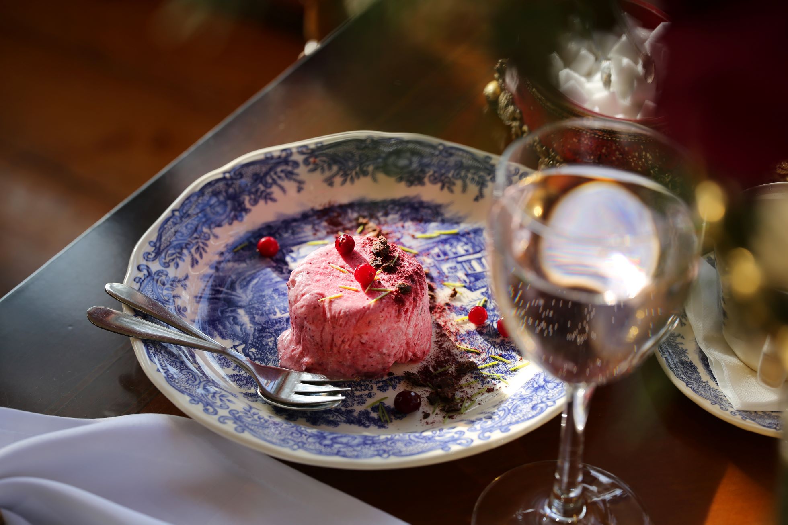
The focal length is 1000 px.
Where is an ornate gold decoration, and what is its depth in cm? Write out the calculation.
Position in the image: (504, 102)
Opposite edges: (495, 64), (518, 137)
Size in pixels = sqrt((518 - 495)^2 + (137 - 64)^2) = 77 px
Physical size: about 5.1 cm
Depth = focal length * physical size / size in pixels = 1000 * 5.1 / 77 = 66.2 cm
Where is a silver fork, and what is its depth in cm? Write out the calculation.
Position in the image: (265, 377)
Opposite edges: (95, 306), (338, 403)
Size in pixels = sqrt((338 - 95)^2 + (403 - 306)^2) = 262 px
Physical size: about 13.1 cm
Depth = focal length * physical size / size in pixels = 1000 * 13.1 / 262 = 50.0 cm
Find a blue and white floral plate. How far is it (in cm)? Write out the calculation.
Position in the image: (257, 295)
Opposite edges: (146, 232), (563, 387)
Size in pixels = sqrt((563 - 146)^2 + (387 - 232)^2) = 445 px
Physical size: about 25.9 cm
Depth = focal length * physical size / size in pixels = 1000 * 25.9 / 445 = 58.2 cm
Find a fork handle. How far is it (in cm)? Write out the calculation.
Position in the image: (152, 331)
Opposite edges: (87, 312), (245, 360)
Size in pixels = sqrt((245 - 87)^2 + (360 - 312)^2) = 165 px
Physical size: about 8.2 cm
Depth = focal length * physical size / size in pixels = 1000 * 8.2 / 165 = 49.7 cm
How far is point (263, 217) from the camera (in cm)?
63.0
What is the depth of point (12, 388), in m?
0.507
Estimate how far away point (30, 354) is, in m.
0.525
